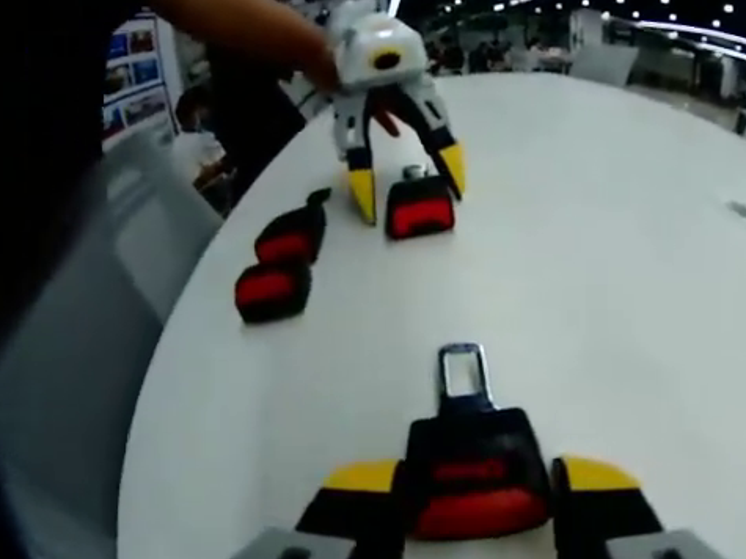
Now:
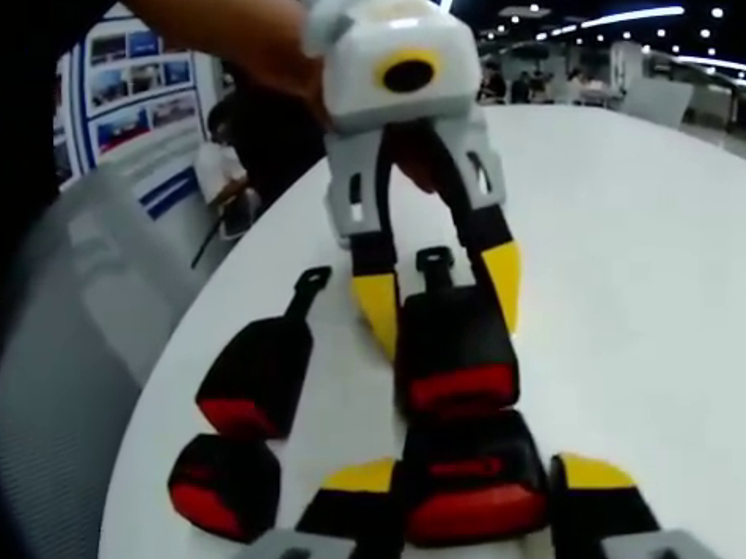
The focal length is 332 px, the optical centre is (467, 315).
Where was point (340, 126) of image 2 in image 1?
[346, 89]
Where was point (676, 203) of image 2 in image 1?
[593, 136]
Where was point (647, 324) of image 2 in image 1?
[546, 195]
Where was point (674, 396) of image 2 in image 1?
[560, 224]
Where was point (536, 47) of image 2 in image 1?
[494, 18]
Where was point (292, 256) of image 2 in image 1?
[298, 189]
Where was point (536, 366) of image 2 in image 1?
[469, 214]
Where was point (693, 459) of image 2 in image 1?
[573, 250]
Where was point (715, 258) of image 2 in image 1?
[614, 165]
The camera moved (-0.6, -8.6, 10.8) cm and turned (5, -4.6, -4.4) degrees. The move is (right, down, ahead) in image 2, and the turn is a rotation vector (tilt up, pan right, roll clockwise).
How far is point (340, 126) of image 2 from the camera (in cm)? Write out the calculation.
Same point in image 1: (346, 89)
Lens distortion: too large to triangulate
Depth ≈ 12.8 cm
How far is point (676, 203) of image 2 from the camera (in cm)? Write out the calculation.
Same point in image 1: (593, 136)
Lens distortion: too large to triangulate
Depth ≈ 33.6 cm
